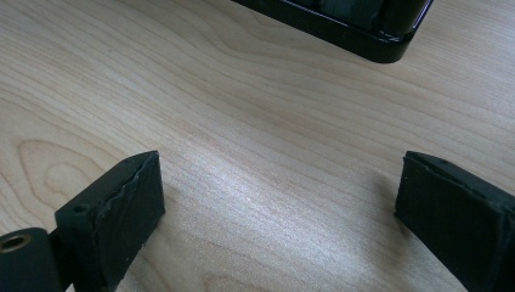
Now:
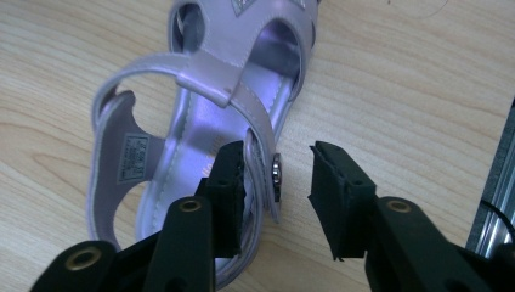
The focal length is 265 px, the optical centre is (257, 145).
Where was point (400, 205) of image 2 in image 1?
on the gripper
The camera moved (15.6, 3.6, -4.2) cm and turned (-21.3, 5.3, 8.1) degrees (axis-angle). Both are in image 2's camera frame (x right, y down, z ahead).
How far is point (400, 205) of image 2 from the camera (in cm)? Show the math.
In image 1: it moves with the camera, so can't triangulate
Depth by eye: about 6.9 cm
